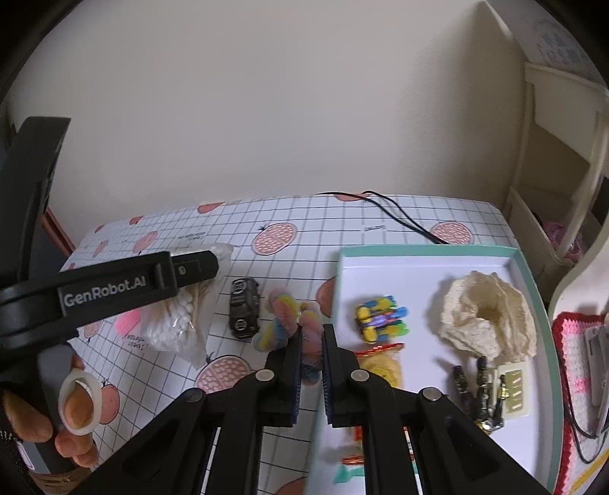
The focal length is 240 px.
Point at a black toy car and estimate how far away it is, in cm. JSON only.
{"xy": [244, 312], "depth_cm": 23.2}
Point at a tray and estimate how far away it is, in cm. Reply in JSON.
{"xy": [415, 273], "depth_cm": 24.1}
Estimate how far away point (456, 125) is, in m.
0.297
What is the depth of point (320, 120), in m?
0.354
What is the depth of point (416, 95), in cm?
28.0
